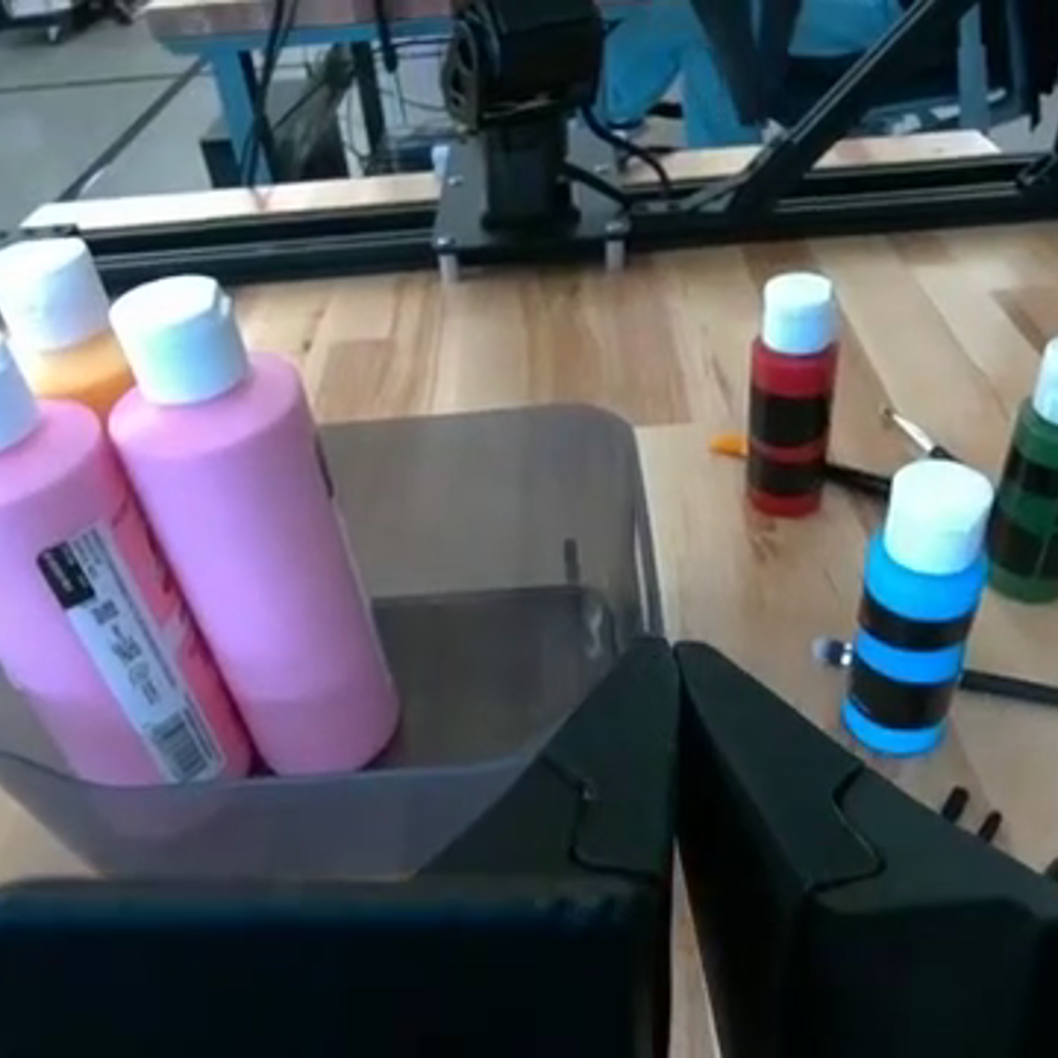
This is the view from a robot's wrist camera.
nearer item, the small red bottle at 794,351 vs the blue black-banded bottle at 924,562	blue black-banded bottle
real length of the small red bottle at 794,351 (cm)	10.1
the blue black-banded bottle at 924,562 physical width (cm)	3.2
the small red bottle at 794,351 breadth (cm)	3.2
